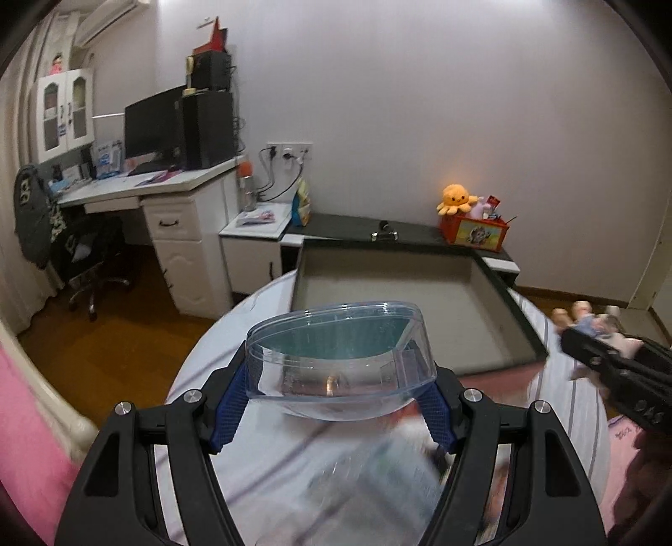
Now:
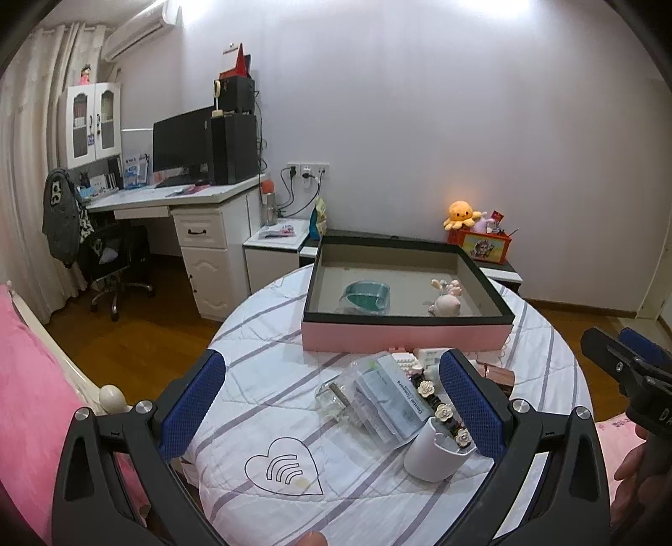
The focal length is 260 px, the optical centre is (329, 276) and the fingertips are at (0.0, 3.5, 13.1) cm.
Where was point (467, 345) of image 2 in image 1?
[491, 389]
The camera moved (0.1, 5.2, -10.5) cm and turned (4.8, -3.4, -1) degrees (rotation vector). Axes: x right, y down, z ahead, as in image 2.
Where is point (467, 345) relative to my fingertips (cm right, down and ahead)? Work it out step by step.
In image 1: (491, 389)
Lens distortion: too large to triangulate
Depth ≈ 29.8 cm
Right of the camera ≈ 18.1 cm
Down from the camera ≈ 9.1 cm
From the fingertips = (right, down, depth) − fingertips = (18.1, 9.1, 29.8) − (0.0, 3.5, 13.1) = (18.1, 5.6, 16.7) cm
Between the fingers? no
